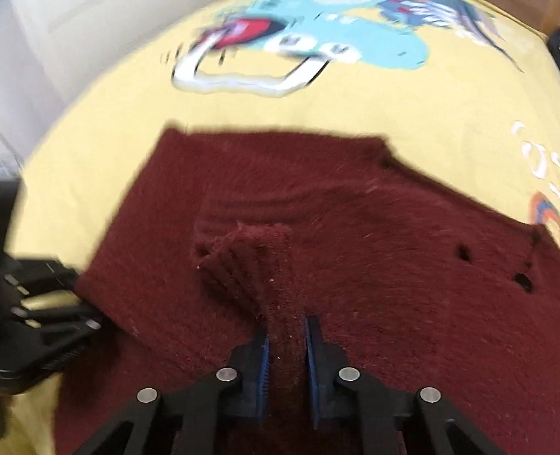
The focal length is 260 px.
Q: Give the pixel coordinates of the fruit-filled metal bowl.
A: I don't see a fruit-filled metal bowl.
